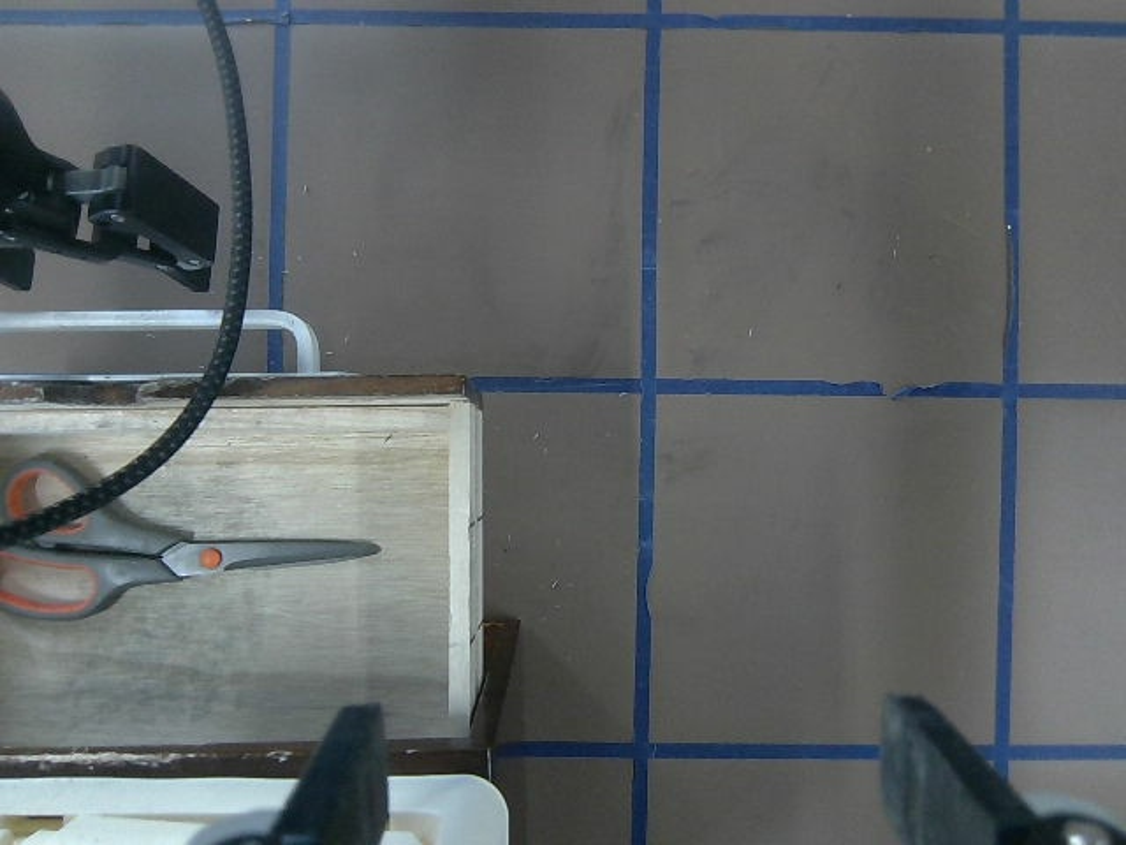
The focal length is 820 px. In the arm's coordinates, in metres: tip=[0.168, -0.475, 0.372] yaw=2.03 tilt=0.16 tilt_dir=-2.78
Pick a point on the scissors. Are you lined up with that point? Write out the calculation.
Scissors: pixel (76, 571)
Spot straight below the gripper: (583, 546)
Gap right in the image ≈ -0.259 m
Gap up in the image ≈ 0.005 m (measured in the arm's xy plane; from this camera angle, the point appears below the landing spot)
Image right, in the arm's axes = (cos(yaw), sin(yaw)) = (cos(2.03), sin(2.03)) = (-0.443, 0.896)
Image up, in the arm's axes = (-sin(yaw), cos(yaw)) = (-0.896, -0.443)
Move = gap right · image right + gap up · image up = -0.259 · (-0.443, 0.896) + 0.005 · (-0.896, -0.443) = (0.110, -0.234) m
Goal = tip + move = (0.168, -0.475) + (0.110, -0.234) = (0.278, -0.709) m
Length of the move = √(0.110² + (-0.234)²) = 0.259 m
Lined up (within 0.02 m)? 0.259 ≥ 0.02, so no
